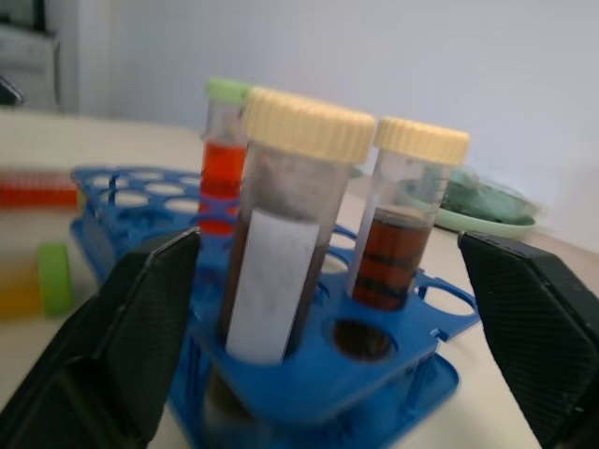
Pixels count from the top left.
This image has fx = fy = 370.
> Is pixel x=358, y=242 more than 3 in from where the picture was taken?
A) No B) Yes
B)
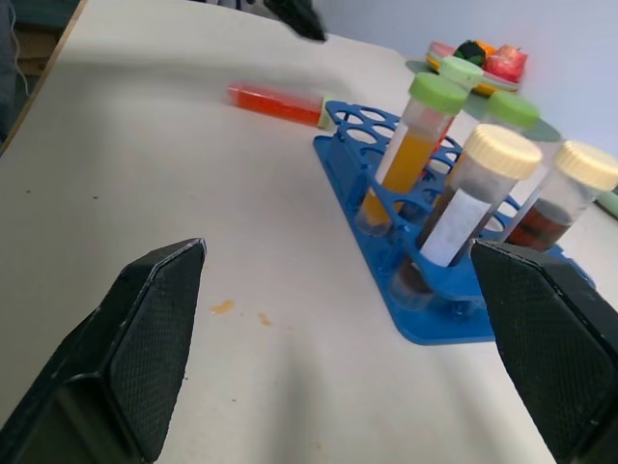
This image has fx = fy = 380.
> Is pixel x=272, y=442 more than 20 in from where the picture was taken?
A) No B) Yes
A)
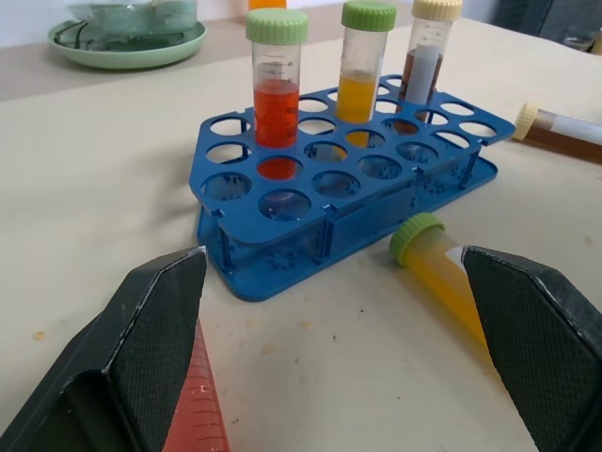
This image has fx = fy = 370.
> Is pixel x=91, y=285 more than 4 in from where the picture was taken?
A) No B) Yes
B)
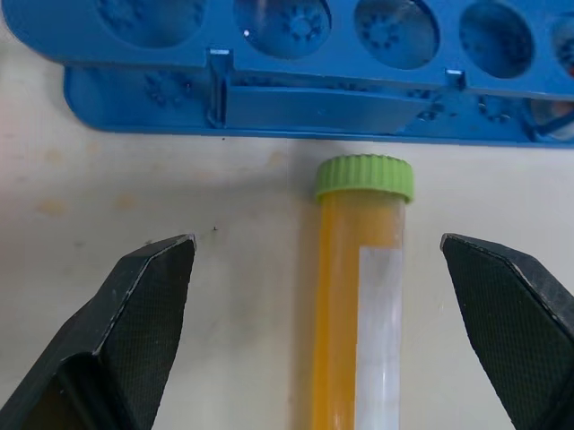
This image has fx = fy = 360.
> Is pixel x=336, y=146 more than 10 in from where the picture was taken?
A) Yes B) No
B)
